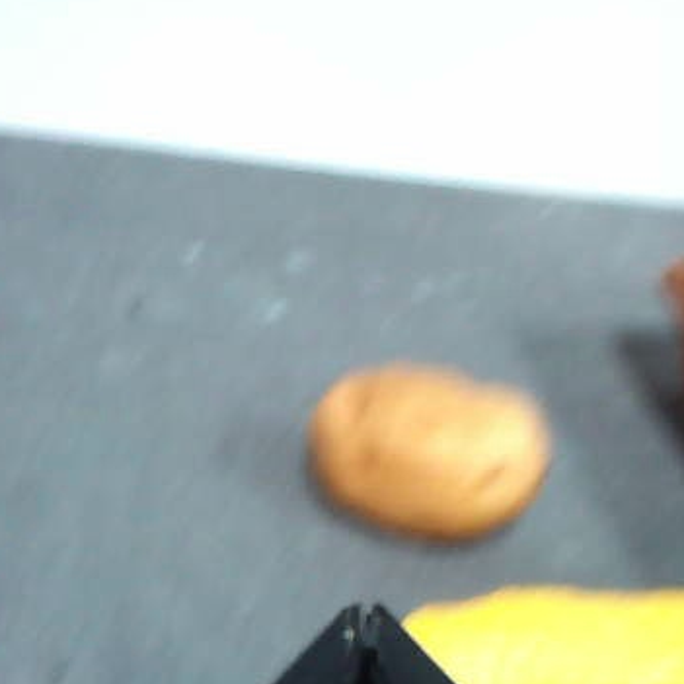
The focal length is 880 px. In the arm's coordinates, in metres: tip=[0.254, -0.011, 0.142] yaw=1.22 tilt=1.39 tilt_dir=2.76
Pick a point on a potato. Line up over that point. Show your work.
Potato: pixel (427, 451)
Spot straight below the gripper: below the picture
Offset right in the picture ≈ 0.033 m
Offset up in the picture ≈ 0.176 m
Picture right, in the arm's axes = (cos(yaw), sin(yaw)) = (cos(1.22), sin(1.22)) = (0.344, 0.939)
Picture up, in the arm's axes = (-sin(yaw), cos(yaw)) = (-0.939, 0.344)
Move = offset right * picture right + offset up * picture up = 0.033 * (0.344, 0.939) + 0.176 * (-0.939, 0.344) = (-0.154, 0.092) m
New position = tip + move = (0.254, -0.011) + (-0.154, 0.092) = (0.100, 0.081) m
Length of the move = sqrt((-0.154)^2 + 0.092^2) = 0.179 m
Already lined up (within 0.02 m)? 0.179 >= 0.02, so no
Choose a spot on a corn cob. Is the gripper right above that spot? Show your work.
Corn cob: pixel (614, 665)
Spot straight below the gripper: below the picture
Offset right in the picture ≈ 0.087 m
Offset up in the picture ≈ 0.093 m
Picture right, in the arm's axes = (cos(yaw), sin(yaw)) = (cos(1.22), sin(1.22)) = (0.344, 0.939)
Picture up, in the arm's axes = (-sin(yaw), cos(yaw)) = (-0.939, 0.344)
Move = offset right * picture right + offset up * picture up = 0.087 * (0.344, 0.939) + 0.093 * (-0.939, 0.344) = (-0.057, 0.114) m
New position = tip + move = (0.254, -0.011) + (-0.057, 0.114) = (0.197, 0.103) m
Length of the move = sqrt((-0.057)^2 + 0.114^2) = 0.127 m
Lined up (within 0.02 m)? 0.127 >= 0.02, so no
